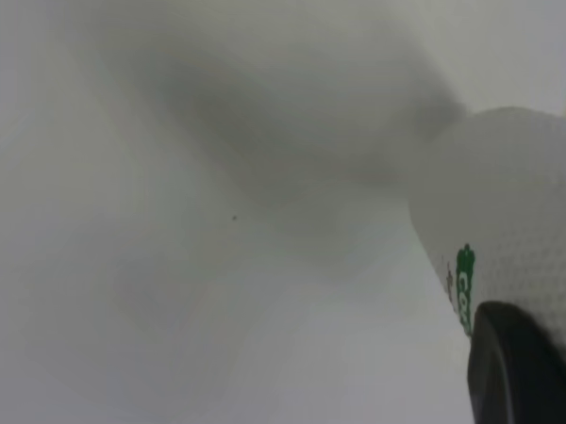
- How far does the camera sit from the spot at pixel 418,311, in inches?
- 11.3 in.
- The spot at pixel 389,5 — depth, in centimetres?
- 25.3 cm.
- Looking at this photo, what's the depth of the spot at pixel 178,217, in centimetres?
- 26.7 cm.
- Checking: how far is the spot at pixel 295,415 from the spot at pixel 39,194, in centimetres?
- 16.2 cm.
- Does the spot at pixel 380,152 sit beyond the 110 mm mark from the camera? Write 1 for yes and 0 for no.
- 1
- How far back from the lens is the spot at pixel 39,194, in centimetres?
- 26.0 cm.
